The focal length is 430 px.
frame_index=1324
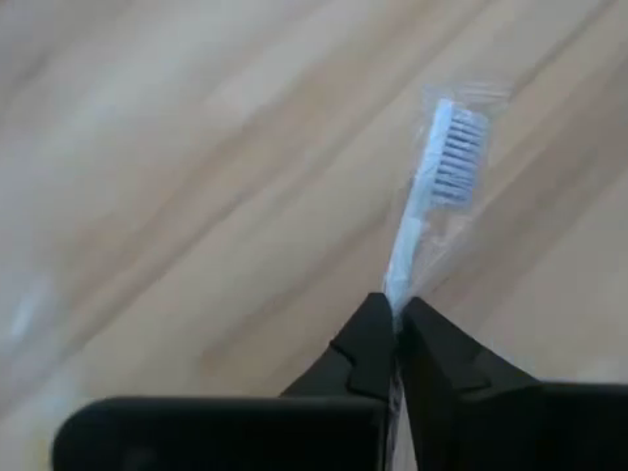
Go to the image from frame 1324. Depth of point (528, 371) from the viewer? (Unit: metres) 0.129 m
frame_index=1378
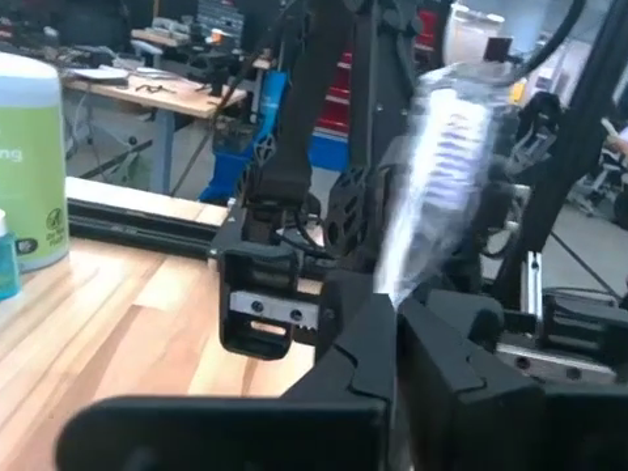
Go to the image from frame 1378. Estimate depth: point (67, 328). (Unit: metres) 0.429 m
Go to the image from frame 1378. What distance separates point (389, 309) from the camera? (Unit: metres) 0.093 m
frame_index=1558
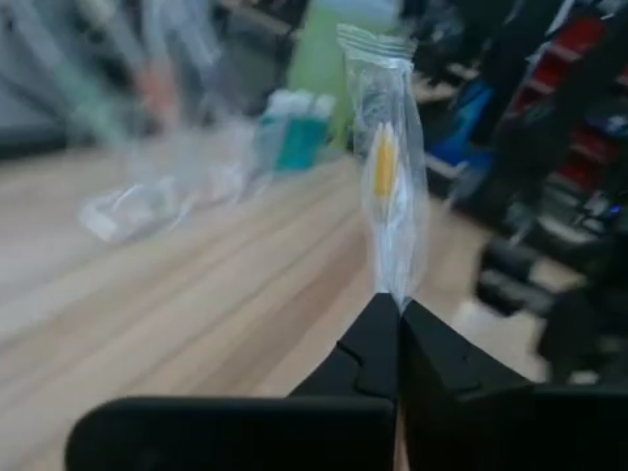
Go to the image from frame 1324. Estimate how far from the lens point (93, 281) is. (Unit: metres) 0.157 m
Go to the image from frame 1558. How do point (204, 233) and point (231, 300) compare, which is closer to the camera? point (231, 300)
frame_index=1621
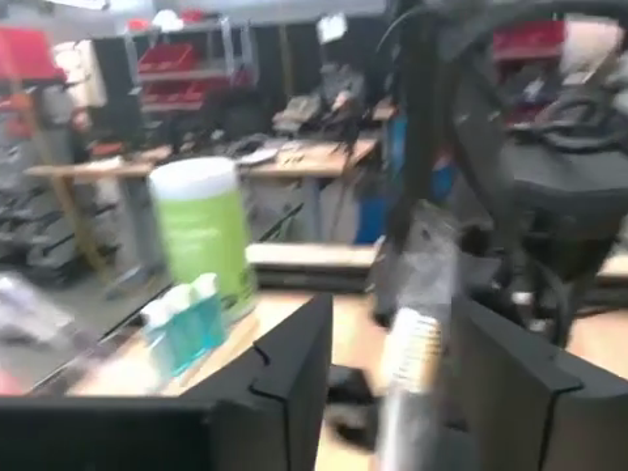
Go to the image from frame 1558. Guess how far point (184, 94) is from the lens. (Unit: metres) 0.335 m
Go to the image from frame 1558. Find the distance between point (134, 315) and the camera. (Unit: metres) 0.271 m
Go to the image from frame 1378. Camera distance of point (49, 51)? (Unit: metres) 1.946 m
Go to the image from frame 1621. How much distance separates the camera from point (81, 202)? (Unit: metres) 2.851 m
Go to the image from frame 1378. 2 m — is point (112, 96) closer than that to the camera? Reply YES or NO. YES
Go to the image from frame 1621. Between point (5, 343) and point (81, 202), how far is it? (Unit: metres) 2.826 m
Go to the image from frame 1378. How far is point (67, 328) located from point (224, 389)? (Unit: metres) 0.170 m
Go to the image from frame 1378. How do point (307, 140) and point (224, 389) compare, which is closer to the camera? point (224, 389)
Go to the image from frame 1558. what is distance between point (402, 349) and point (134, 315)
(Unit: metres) 0.229 m
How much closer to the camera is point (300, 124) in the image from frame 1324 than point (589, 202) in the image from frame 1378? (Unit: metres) 4.061 m
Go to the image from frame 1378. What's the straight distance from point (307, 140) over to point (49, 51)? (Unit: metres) 1.978 m
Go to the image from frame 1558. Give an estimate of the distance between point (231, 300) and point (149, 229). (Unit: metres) 0.094 m
